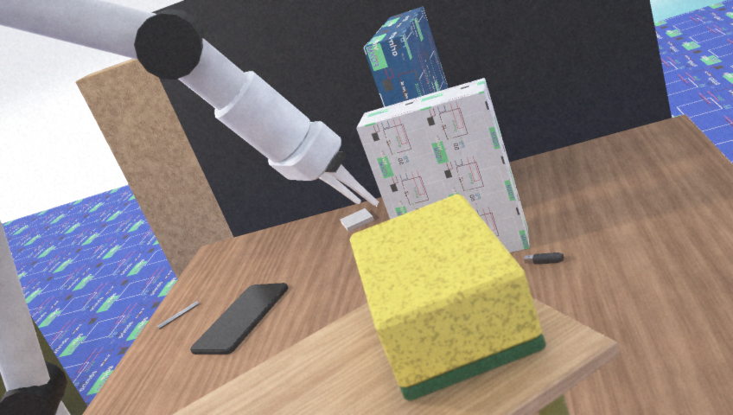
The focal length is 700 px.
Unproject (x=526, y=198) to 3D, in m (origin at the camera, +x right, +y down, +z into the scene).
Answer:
(0.237, -0.013, 1.028)

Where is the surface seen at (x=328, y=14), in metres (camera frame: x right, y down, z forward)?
(-0.070, -0.351, 1.267)

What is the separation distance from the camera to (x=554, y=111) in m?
1.29

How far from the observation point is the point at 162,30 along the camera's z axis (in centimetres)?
59.8

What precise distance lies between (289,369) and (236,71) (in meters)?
0.39

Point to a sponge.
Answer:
(444, 296)

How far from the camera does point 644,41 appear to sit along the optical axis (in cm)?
122.0

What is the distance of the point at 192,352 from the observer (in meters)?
0.95

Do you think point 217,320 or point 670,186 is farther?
point 217,320

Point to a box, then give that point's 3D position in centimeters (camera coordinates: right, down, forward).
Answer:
(445, 157), at (9.8, -6.1, 86.0)

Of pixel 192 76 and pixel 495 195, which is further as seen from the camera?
pixel 495 195

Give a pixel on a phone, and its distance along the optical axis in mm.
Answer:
(239,319), 977 mm

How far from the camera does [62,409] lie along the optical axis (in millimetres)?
769

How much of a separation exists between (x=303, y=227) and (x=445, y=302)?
0.97 meters

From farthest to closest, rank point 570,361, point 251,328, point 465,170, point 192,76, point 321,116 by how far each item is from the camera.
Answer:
1. point 321,116
2. point 251,328
3. point 465,170
4. point 192,76
5. point 570,361

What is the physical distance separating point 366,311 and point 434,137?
526 mm

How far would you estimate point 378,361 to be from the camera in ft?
1.01

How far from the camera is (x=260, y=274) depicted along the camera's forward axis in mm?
1110

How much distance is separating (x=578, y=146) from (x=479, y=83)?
355 mm

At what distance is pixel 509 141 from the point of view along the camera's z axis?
4.353ft
